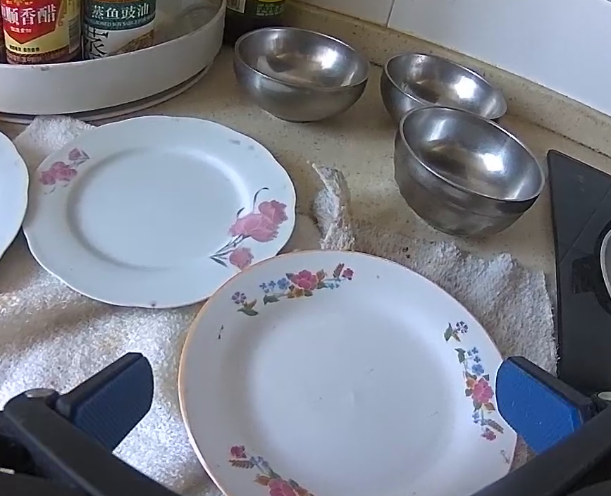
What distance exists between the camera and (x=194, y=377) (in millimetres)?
234

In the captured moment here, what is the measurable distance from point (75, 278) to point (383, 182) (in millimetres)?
241

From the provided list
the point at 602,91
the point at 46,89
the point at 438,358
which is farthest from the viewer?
the point at 602,91

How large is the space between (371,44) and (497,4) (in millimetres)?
144

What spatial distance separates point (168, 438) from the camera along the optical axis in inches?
8.96

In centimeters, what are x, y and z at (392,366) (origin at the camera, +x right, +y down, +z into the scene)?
(4.6, 6.3, 27.2)

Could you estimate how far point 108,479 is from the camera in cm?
6.3

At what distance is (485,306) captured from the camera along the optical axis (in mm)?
322

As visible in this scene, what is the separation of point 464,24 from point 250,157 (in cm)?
30.6

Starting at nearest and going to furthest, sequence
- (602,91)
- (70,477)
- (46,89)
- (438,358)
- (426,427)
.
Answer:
(70,477)
(426,427)
(438,358)
(46,89)
(602,91)

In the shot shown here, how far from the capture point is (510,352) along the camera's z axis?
0.989 ft

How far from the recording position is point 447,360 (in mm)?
278

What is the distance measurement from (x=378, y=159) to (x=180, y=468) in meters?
0.293

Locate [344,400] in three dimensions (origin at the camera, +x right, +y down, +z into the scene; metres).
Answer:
(0.019, 0.076, 0.254)

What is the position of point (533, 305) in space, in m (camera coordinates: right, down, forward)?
(0.157, 0.040, 0.337)

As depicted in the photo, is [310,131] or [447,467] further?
[310,131]

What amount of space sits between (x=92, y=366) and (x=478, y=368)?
8.04 inches

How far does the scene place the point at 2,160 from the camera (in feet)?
1.018

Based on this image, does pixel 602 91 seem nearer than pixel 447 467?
No

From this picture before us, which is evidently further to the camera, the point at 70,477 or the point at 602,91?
the point at 602,91

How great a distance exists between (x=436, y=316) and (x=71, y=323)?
203mm

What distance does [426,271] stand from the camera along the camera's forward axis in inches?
13.26

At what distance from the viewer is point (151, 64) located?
384mm
